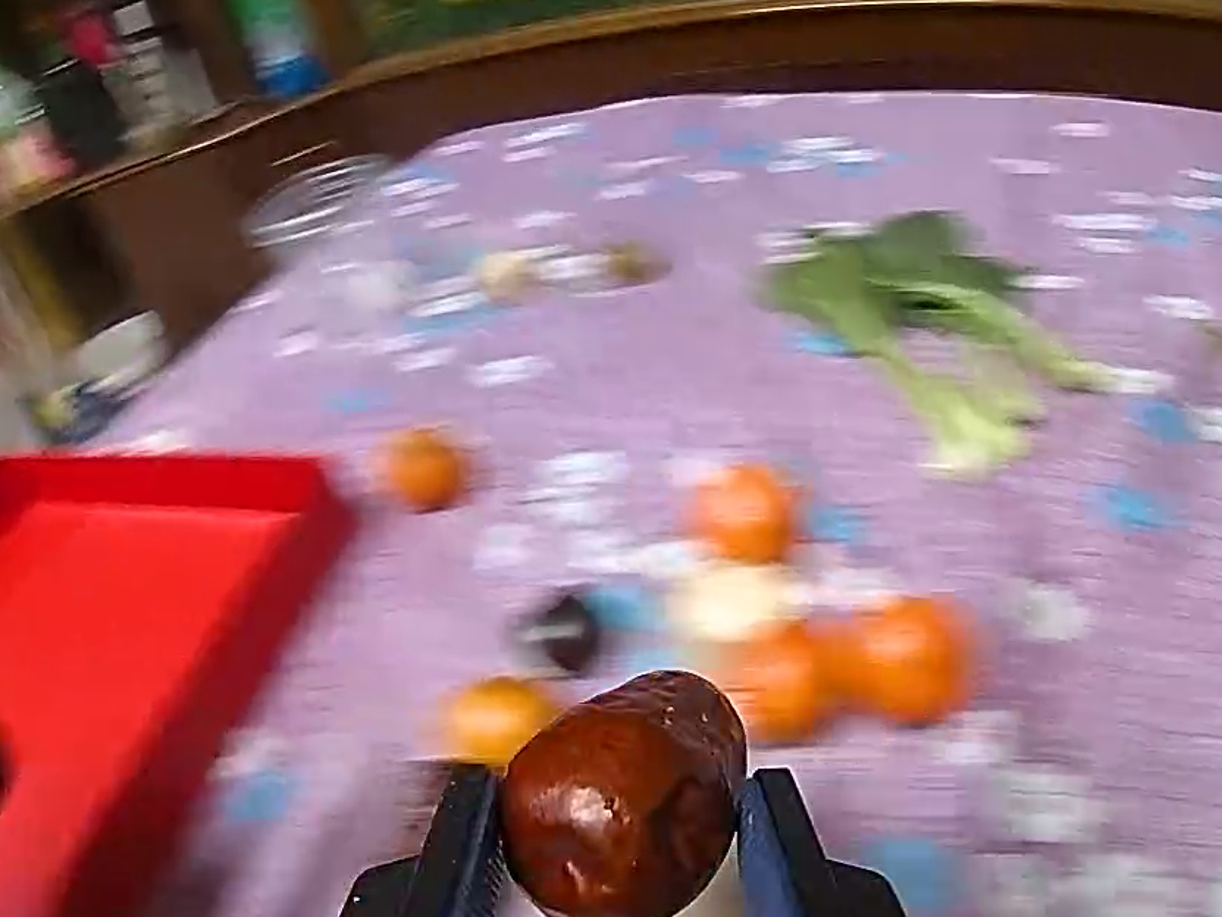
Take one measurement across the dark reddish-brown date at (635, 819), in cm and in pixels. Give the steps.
True size ≈ 3.0 cm
Edge pixels: (584, 702), (677, 913)
Size in pixels = sqrt((677 - 584)^2 + (913 - 702)^2) = 231 px
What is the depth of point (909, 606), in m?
0.228
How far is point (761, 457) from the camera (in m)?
0.330
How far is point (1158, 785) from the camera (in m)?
0.203
